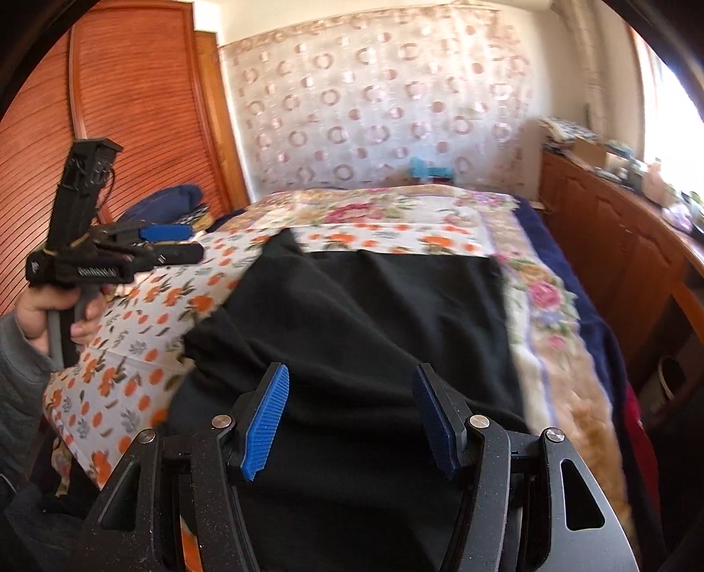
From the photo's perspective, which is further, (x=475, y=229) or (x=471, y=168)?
(x=471, y=168)

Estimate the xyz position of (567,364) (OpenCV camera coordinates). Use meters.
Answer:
(0.443, 0.133, 0.428)

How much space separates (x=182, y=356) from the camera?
234 mm

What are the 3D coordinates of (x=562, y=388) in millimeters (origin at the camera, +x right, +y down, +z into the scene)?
(399, 167, 390)

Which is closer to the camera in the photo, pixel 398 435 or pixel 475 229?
pixel 398 435

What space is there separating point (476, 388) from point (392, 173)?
2003 millimetres

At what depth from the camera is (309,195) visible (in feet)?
4.52

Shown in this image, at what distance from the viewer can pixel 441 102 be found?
145.5cm

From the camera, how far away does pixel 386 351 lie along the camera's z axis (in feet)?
0.65

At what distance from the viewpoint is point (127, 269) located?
0.15 m

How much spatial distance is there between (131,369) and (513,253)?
96.9cm

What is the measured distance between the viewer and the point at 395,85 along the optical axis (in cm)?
145.1

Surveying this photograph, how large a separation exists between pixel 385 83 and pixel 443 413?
2070 mm

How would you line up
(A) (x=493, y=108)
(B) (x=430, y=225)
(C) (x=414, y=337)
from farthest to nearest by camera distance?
(A) (x=493, y=108) > (B) (x=430, y=225) > (C) (x=414, y=337)

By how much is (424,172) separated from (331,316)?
1.84 m

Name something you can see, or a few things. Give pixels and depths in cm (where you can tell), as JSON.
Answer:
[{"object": "black garment", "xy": [361, 317]}, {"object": "bed", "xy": [550, 317], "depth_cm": 53.9}]

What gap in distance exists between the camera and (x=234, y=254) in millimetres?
396

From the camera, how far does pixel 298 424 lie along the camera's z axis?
0.553ft
